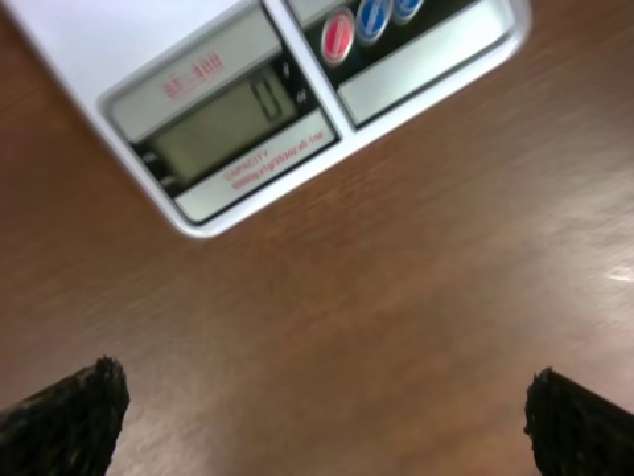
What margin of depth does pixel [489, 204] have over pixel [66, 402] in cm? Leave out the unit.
10.4

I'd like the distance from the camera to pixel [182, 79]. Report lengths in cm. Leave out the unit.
15.2

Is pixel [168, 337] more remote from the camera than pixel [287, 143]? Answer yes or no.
Yes

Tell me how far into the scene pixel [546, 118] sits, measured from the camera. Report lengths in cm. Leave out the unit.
17.5

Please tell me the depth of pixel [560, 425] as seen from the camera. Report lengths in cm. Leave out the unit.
8.4

